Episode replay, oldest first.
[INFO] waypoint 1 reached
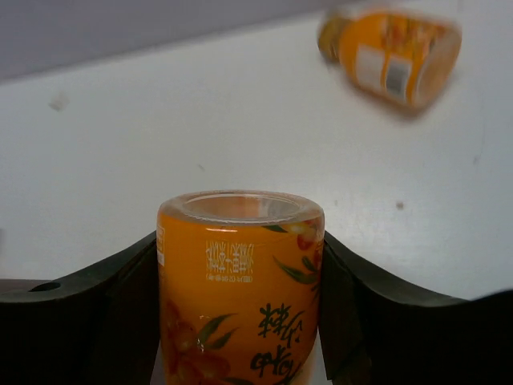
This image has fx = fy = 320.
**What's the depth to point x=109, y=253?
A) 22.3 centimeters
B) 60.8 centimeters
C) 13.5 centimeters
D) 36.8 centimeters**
D

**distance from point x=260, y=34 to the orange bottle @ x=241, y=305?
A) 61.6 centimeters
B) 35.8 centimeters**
B

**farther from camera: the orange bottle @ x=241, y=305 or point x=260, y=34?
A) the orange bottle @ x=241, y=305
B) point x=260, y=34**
B

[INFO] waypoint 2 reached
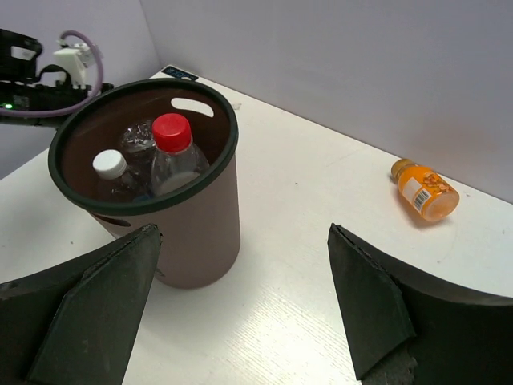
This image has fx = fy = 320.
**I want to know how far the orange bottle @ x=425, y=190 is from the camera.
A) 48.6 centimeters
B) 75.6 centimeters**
A

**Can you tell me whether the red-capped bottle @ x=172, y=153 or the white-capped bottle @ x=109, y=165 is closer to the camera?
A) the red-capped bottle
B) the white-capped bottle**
A

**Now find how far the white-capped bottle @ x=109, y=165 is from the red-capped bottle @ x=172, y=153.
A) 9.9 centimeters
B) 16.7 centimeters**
A

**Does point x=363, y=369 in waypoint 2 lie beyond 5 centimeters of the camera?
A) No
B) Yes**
B

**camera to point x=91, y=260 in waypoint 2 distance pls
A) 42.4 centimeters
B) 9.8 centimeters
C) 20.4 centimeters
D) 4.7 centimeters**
B

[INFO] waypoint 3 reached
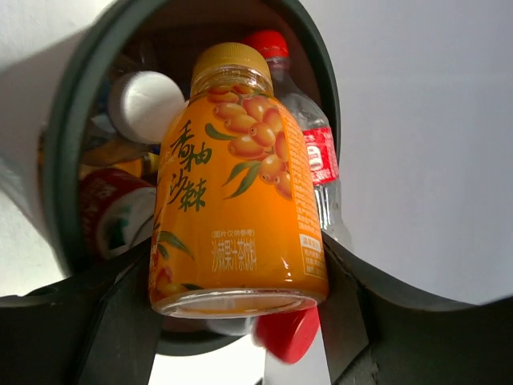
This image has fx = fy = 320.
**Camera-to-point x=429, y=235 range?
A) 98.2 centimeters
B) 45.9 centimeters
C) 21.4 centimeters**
B

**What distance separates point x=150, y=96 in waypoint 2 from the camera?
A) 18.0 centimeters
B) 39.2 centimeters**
B

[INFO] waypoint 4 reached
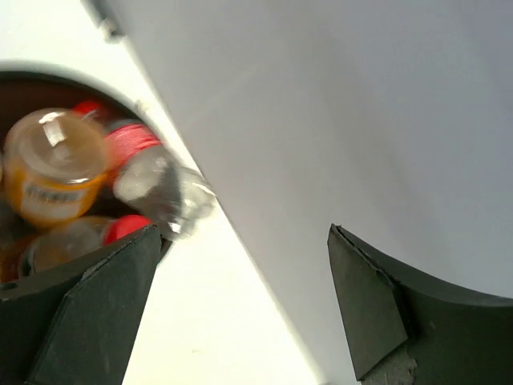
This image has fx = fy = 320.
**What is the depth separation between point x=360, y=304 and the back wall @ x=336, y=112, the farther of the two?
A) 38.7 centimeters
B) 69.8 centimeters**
A

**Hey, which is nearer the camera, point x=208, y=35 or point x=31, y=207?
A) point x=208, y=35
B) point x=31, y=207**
B

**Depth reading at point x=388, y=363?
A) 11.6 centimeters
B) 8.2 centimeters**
B

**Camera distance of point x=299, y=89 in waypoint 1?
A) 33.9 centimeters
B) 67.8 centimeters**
A

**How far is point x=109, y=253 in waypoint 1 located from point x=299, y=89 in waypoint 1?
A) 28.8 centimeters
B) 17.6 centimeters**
A

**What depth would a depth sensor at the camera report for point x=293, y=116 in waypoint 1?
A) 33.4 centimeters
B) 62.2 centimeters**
A

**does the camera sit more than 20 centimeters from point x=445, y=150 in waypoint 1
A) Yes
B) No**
A

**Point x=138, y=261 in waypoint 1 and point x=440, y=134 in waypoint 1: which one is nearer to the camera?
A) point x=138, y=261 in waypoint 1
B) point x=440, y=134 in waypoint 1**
A

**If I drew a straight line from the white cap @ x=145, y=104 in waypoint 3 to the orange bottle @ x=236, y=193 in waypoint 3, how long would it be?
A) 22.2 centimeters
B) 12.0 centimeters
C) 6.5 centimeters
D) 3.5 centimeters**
C

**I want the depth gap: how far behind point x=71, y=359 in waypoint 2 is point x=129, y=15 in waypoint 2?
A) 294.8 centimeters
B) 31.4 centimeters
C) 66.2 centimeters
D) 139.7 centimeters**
C

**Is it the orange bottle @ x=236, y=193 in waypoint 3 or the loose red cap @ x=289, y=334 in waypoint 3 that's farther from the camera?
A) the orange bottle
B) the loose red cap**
B

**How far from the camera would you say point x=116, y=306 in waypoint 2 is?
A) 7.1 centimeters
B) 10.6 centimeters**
B

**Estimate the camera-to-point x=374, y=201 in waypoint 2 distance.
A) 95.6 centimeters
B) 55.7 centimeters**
B

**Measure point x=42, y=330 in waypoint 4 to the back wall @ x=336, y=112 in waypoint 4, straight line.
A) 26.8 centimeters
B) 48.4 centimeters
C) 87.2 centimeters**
B

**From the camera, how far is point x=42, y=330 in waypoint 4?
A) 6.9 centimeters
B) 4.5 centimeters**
A

